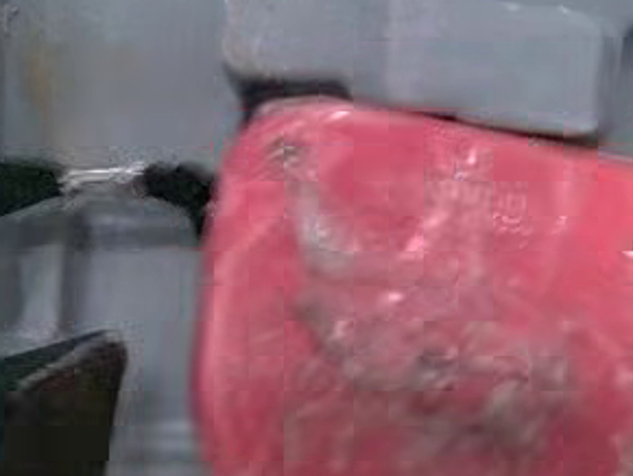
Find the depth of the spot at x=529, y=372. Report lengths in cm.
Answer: 9.6 cm
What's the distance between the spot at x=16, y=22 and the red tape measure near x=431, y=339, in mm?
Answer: 65 mm
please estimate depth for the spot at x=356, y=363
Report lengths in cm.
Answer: 9.4 cm
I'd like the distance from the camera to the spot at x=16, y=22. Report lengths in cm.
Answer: 11.0 cm
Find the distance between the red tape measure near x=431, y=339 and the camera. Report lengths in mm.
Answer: 95 mm
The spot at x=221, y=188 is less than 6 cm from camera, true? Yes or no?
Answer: no
